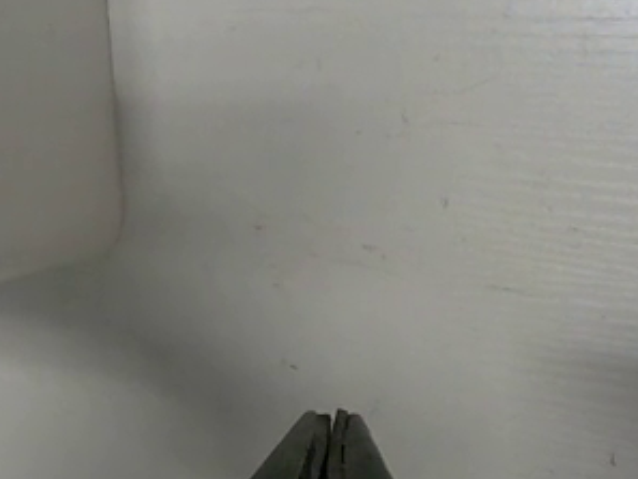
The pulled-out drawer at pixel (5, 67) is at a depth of 11.9 inches.
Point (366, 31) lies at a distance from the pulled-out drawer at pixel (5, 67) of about 5.0 inches.
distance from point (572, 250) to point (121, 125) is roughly 7.3 inches
